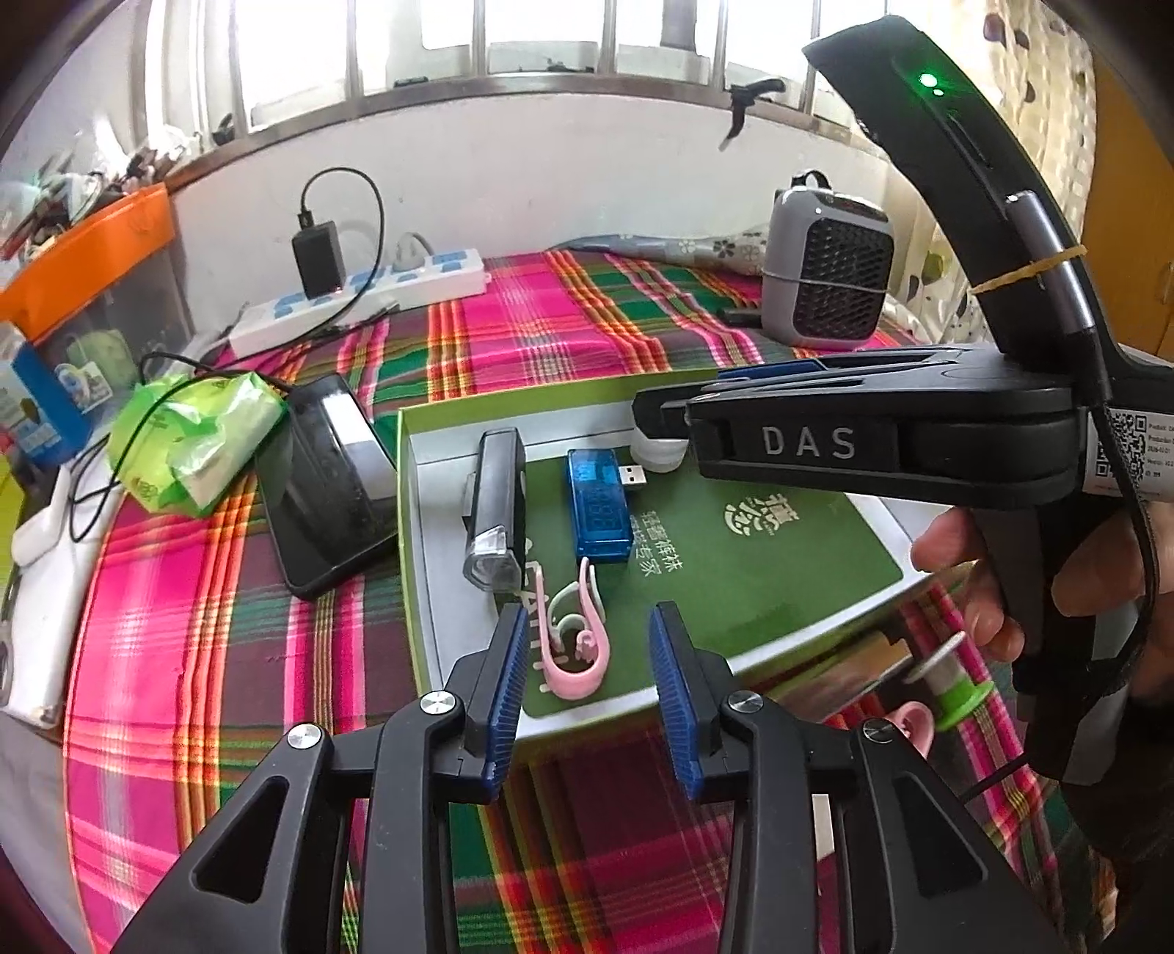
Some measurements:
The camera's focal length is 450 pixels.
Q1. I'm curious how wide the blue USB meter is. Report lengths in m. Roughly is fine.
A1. The blue USB meter: about 0.02 metres.

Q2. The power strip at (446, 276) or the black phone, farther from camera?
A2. I think the power strip.

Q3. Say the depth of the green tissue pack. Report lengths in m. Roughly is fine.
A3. It's roughly 0.18 metres from the lens.

